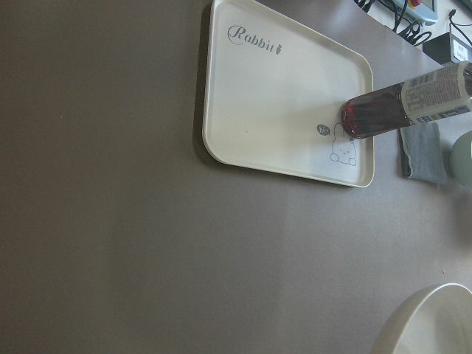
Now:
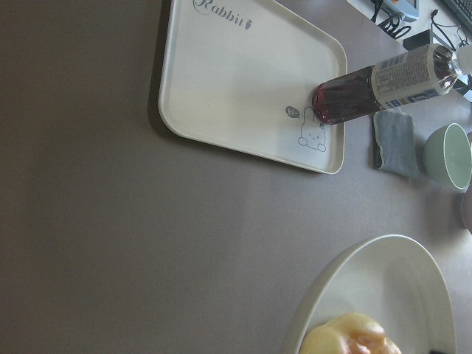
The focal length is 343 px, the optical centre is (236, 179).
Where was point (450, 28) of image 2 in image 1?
[469, 26]
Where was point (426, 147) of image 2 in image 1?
[453, 152]
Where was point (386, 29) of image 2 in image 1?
[406, 36]
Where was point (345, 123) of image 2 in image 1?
[374, 137]
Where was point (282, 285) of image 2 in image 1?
[321, 298]
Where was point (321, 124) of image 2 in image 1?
[351, 138]
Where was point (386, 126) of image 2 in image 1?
[412, 135]
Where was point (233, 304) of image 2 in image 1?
[278, 319]
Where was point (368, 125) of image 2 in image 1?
[395, 135]
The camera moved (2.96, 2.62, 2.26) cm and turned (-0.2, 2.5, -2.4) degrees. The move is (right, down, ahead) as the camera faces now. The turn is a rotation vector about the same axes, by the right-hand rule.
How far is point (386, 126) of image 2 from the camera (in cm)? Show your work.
Same point in image 1: (412, 135)
Lens distortion: small
Without the rotation = (412, 135) rotated by (0.2, -2.5, 2.4) degrees = (395, 142)
Disparity in y = 142 - 126 = 16 px
Pixels from centre = 142 - 179 = -37 px
Depth = (focal length * move down - pixels from centre * move ahead) / disparity = (343 * 2.62 - (-37) * 2.26) / 16 = (898.66 - (-83.62)) / 16 = 982.28 / 16 = 61.4 cm
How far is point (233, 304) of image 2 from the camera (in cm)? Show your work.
Same point in image 1: (278, 319)
Lens distortion: small
Without the rotation = (278, 319) rotated by (0.2, -2.5, 2.4) degrees = (257, 318)
Disparity in x = 257 - 233 = 24 px
Pixels from centre = 257 - 236 = 21 px
Depth = (focal length * move right - pixels from centre * move ahead) / disparity = (343 * 2.96 - 21 * 2.26) / 24 = (1015.28 - 47.46) / 24 = 967.82 / 24 = 40.3 cm
